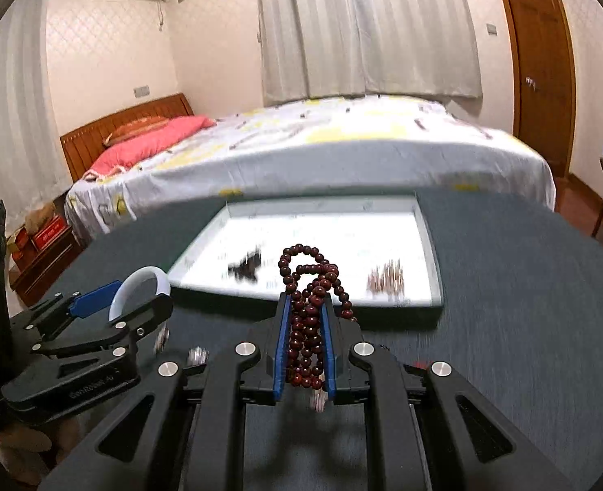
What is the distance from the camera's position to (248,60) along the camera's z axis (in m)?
1.63

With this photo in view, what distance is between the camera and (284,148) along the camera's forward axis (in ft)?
1.84

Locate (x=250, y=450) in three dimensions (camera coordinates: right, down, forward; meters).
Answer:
(-0.040, 0.161, 0.146)

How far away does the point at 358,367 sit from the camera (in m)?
0.07

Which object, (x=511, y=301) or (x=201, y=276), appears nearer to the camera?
(x=511, y=301)

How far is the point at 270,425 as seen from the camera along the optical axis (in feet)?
0.54

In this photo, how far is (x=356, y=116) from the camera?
2.674 ft

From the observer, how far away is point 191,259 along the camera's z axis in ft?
1.16

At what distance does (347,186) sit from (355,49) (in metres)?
1.50

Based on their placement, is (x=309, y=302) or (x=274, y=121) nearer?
(x=309, y=302)

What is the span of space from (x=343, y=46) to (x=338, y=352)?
1.94 metres

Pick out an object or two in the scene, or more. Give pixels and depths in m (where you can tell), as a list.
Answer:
- bangle (141, 277)
- tray (431, 263): 0.252 m
- dark red bead necklace (308, 302)

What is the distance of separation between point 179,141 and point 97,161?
549 mm

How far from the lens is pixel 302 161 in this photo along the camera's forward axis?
21.76 inches

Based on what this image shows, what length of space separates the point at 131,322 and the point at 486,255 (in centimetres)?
38.0

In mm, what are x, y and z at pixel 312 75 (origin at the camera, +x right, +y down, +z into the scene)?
(77, -1236, 1534)

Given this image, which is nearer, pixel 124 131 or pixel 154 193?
pixel 154 193

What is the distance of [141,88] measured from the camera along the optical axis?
1.47 m
